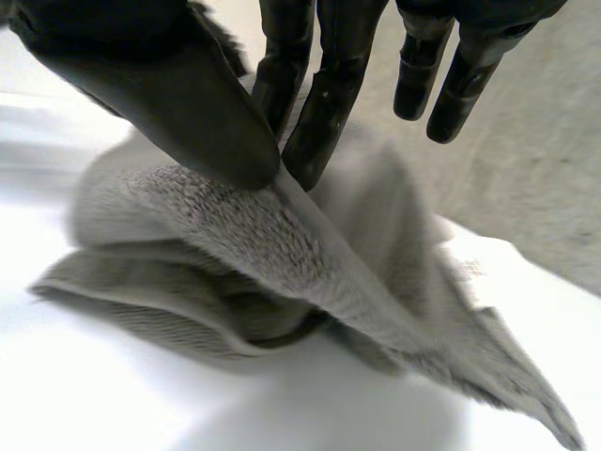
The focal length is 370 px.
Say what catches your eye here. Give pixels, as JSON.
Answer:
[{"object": "towel", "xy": [216, 273]}]

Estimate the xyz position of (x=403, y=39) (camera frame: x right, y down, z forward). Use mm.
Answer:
(209, -359, 723)

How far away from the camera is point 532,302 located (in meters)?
0.493

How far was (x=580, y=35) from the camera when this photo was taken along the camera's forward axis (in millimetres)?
547

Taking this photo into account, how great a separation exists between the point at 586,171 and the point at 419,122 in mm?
285

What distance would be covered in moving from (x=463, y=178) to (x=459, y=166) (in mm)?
24

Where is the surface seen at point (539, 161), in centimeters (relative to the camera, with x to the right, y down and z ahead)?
(39.5, -10.0, 59.8)

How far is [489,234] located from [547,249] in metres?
0.090

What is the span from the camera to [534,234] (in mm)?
615

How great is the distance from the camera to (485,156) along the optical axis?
65.1 cm

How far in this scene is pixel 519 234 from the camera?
2.066 feet

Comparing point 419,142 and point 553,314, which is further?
point 419,142

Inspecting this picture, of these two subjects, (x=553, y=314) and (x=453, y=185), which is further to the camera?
(x=453, y=185)

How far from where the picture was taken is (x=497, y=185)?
0.644 metres

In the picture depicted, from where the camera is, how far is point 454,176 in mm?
691

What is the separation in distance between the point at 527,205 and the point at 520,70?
0.221m

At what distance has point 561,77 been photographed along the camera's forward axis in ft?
1.862
